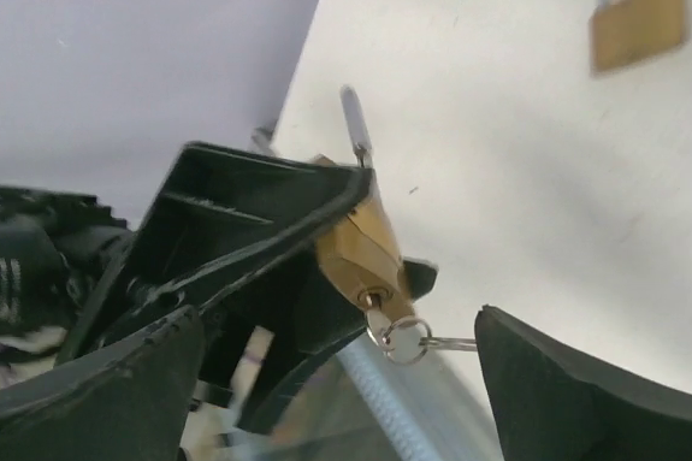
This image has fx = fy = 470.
What's the fingertip-to-target distance if the target is the brass padlock at <636, 27>?
Options: 31.3 cm | 43.9 cm | 61.5 cm | 86.2 cm
Answer:
31.3 cm
